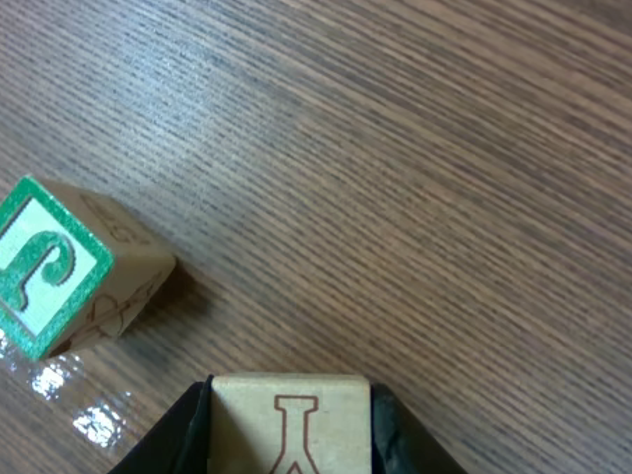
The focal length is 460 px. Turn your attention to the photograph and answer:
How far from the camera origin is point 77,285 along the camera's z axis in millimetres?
92

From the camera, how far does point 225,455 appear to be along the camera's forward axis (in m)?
0.08

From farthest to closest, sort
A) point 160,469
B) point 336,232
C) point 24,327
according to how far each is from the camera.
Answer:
point 336,232, point 24,327, point 160,469

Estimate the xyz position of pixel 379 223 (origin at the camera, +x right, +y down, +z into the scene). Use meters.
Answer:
(0.016, -0.003, 0.114)

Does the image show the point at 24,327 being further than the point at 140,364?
No

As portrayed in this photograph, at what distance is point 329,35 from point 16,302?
9.8 centimetres

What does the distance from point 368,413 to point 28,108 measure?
0.13 m

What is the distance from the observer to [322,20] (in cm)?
11.9

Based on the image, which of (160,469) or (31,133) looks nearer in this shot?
(160,469)

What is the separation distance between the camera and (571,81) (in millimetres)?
110

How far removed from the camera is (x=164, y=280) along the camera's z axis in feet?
0.40

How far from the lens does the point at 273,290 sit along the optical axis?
4.60 inches

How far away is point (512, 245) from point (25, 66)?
14.5cm

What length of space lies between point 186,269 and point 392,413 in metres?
0.07

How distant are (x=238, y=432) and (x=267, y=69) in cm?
8.9

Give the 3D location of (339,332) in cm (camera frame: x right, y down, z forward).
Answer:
(0.6, 2.4, 11.4)

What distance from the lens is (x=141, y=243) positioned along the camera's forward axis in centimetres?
11.0

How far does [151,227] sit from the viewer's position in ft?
0.40

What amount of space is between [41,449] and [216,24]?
0.13 meters

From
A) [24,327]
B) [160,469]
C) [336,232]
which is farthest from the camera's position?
[336,232]

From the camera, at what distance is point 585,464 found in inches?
4.14

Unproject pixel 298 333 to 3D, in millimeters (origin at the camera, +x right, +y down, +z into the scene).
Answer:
(-5, 25, 115)

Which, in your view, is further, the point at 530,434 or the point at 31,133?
the point at 31,133
